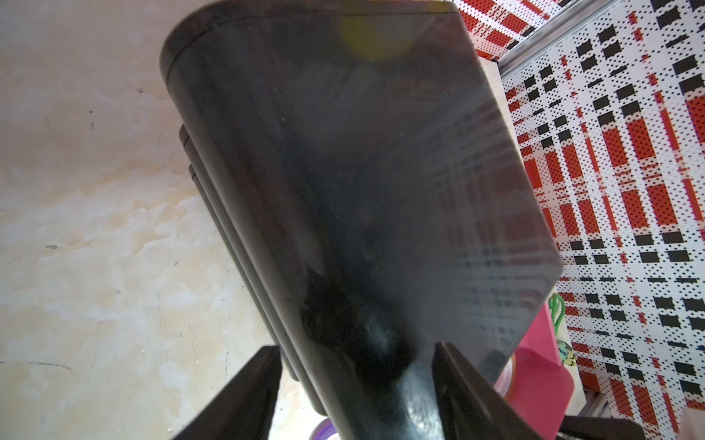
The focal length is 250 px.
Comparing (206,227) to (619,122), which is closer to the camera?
(206,227)

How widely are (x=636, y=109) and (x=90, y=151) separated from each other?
0.785 meters

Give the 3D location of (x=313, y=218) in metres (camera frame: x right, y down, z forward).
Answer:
(-0.015, 0.001, 0.093)

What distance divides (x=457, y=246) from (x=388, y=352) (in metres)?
0.064

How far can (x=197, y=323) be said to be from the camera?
0.218 meters

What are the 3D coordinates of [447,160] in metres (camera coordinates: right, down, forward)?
(0.053, -0.030, 0.139)

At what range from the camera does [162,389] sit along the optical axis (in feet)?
0.652

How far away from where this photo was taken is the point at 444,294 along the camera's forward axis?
0.117 m

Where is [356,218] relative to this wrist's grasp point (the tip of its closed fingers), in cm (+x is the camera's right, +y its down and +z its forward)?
(0.1, -5.0, 0.8)

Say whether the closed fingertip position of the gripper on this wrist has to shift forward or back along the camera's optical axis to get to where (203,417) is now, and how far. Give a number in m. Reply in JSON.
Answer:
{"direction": "back", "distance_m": 0.035}

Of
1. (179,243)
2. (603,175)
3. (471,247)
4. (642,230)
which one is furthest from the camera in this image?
(603,175)

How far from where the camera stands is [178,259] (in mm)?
220

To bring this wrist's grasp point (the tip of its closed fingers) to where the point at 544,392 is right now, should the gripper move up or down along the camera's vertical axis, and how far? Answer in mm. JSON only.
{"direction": "down", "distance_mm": 84}

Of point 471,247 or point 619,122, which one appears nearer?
point 471,247

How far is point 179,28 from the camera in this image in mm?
92

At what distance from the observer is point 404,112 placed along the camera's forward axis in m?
0.130

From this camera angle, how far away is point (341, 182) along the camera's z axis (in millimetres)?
103

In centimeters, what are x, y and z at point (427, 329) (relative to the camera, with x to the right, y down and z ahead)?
(3.2, 4.6, 10.7)

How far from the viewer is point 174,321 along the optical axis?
0.210m

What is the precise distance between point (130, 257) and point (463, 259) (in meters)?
0.254

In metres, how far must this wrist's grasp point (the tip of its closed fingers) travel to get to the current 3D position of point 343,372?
0.007

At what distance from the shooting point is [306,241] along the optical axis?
9.2 cm

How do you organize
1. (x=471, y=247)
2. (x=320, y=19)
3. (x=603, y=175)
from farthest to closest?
(x=603, y=175) > (x=471, y=247) > (x=320, y=19)

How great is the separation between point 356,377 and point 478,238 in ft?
0.312

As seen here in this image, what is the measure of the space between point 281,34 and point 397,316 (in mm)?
120

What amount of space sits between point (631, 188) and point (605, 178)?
4.0 centimetres

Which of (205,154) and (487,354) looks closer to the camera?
(205,154)
